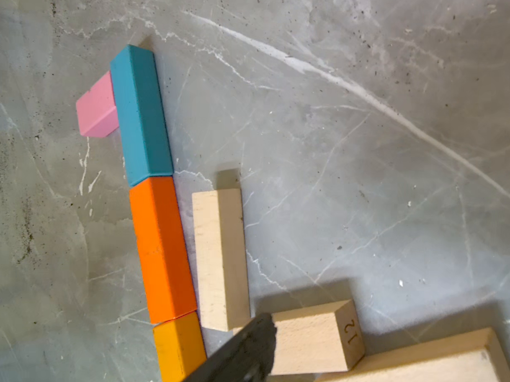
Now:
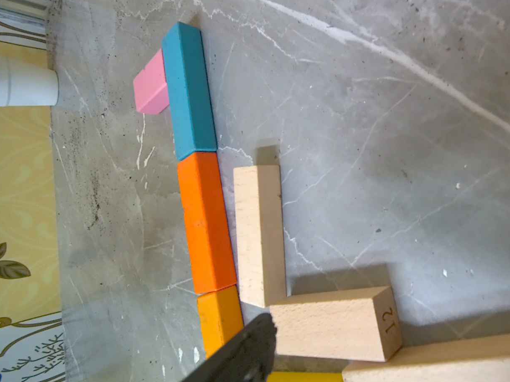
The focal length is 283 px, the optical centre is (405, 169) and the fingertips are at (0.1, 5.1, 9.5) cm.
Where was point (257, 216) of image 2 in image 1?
[218, 240]
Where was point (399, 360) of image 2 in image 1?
[363, 368]
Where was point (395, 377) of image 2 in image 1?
out of view
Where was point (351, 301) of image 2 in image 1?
[315, 316]
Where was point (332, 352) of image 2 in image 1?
[297, 368]
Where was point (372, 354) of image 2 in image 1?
[335, 365]
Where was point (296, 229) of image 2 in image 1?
[259, 250]
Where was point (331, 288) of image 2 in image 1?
[295, 306]
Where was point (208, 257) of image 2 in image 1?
[165, 284]
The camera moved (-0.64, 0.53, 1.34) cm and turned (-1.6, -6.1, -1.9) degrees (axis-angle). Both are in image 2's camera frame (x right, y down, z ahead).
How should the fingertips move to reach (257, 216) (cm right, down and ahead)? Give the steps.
Same point in image 1: (218, 240)
Lens distortion: small
Without the rotation = (218, 240) rotated by (1.6, 6.1, 1.9) degrees = (258, 222)
Parallax in y = 222 - 216 = 6 px, too small to triangulate
Depth by eye ≈ 16.0 cm
Right of the camera ≈ -8.4 cm
Down from the camera ≈ 2.5 cm
Offset = (right, down, depth) - fingertips = (-8.4, 2.5, 16.0) - (0.1, 5.1, 9.5) = (-8.5, -2.6, 6.5) cm
Would closing now pinch that exact spot? no
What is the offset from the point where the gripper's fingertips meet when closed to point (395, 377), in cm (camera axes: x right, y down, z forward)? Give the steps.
Same point in image 1: out of view, so can't triangulate
Depth by eye ≈ 11.6 cm
Right of the camera ≈ -0.4 cm
Down from the camera ≈ 8.0 cm
Offset = (right, down, depth) - fingertips = (-0.4, 8.0, 11.6) - (0.1, 5.1, 9.5) = (-0.5, 2.9, 2.1) cm
Would closing now pinch that exact spot? no
